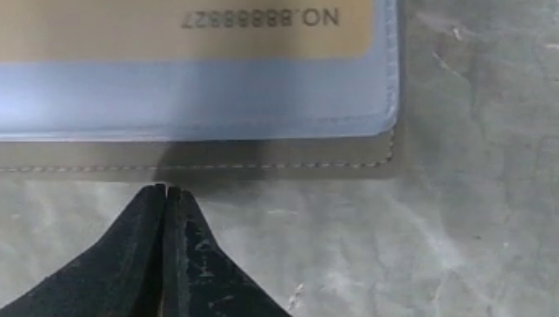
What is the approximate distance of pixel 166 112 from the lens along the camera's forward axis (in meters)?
0.12

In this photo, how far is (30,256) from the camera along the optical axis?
0.560 feet

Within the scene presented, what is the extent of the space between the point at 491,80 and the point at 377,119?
2.9 cm

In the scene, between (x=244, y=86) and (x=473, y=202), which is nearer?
(x=244, y=86)

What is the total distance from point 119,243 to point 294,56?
0.04 m

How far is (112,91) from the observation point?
0.12m

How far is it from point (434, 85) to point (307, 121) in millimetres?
31

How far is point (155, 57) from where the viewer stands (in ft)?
0.38

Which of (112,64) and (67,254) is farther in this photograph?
(67,254)

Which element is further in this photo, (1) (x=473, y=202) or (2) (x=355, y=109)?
(1) (x=473, y=202)

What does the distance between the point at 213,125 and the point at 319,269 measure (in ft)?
0.18

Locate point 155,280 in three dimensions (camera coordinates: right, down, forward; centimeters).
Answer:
(-1.8, 1.7, 9.9)

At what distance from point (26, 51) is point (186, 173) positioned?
0.05m

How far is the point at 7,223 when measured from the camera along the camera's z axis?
0.544ft

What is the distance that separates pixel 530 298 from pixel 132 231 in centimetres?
9.5

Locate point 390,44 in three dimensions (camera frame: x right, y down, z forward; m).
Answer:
(0.018, -0.019, 0.116)

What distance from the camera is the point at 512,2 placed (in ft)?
0.42

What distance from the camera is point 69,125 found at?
12.5 centimetres

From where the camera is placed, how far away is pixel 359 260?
161 mm

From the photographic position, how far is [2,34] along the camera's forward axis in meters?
0.12

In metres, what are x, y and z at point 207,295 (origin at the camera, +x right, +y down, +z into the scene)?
(-0.009, 0.017, 0.088)
